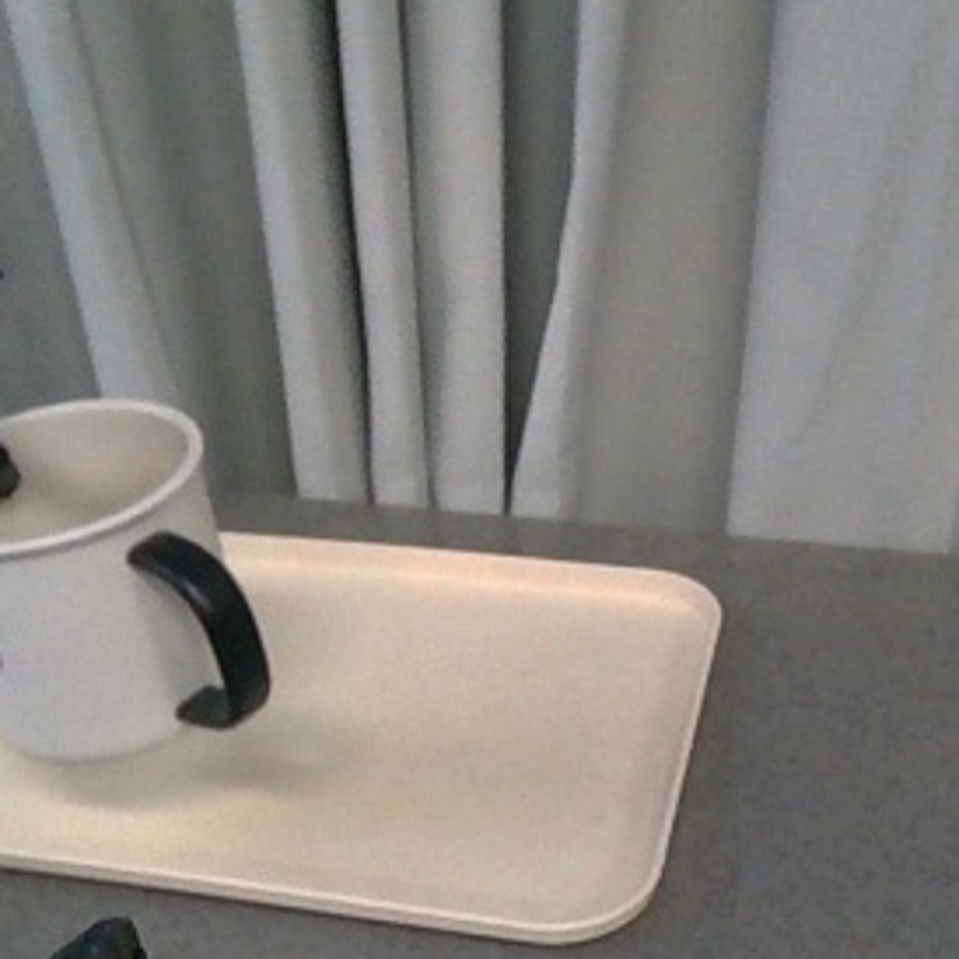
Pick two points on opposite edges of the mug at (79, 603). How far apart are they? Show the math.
Physical span ~ 12.1 cm
Edge pixels: (22, 416), (124, 751)
Span in pixels = sqrt((124 - 22)**2 + (751 - 416)**2) = 350 px
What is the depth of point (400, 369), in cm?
66.0
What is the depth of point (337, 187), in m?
0.626
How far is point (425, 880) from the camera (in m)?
0.463
